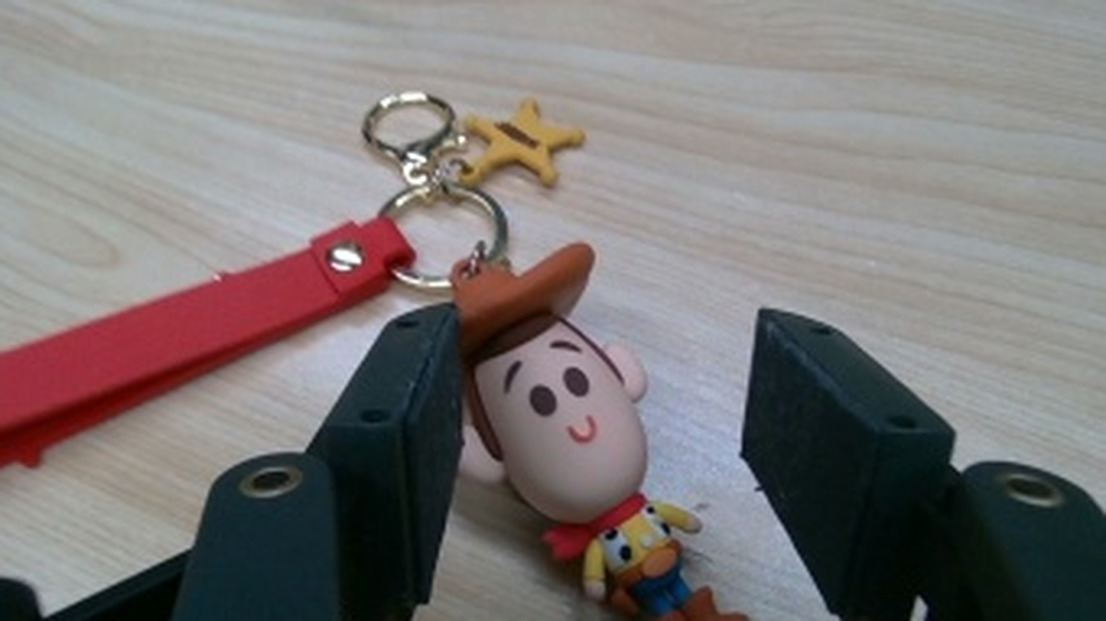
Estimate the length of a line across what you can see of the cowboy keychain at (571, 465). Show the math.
Actual size ~ 6.1 cm
Edges: (487, 264), (632, 612)
Size in the image = sqrt((632 - 487)**2 + (612 - 264)**2) = 377 px
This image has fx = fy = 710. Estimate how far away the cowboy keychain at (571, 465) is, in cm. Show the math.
Depth = focal length * actual size / size in the image = 710 * 6.1 / 377 = 11.5 cm
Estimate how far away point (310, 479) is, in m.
0.066
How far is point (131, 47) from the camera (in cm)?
19.4
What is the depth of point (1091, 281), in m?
0.156
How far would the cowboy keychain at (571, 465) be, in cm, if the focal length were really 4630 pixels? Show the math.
Depth = focal length * actual size / size in the image = 4630 * 6.1 / 377 = 74.9 cm
